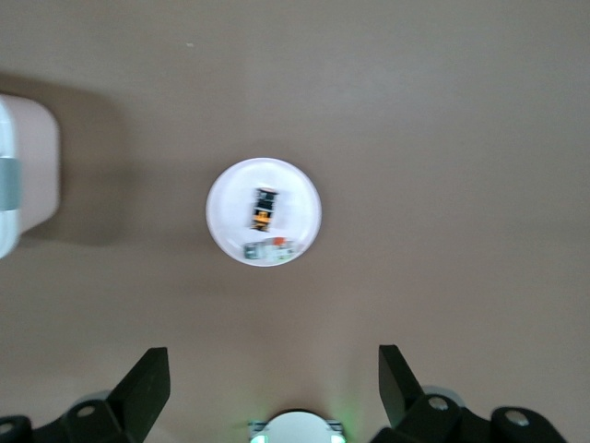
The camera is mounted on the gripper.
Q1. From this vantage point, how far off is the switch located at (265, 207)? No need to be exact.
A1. 0.59 m

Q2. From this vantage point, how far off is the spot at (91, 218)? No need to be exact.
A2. 0.60 m

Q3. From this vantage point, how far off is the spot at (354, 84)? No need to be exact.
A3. 0.55 m

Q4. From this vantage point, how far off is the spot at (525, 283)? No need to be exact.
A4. 0.64 m

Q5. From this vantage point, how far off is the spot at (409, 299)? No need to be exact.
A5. 0.65 m

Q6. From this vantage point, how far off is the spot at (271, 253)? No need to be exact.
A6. 0.59 m

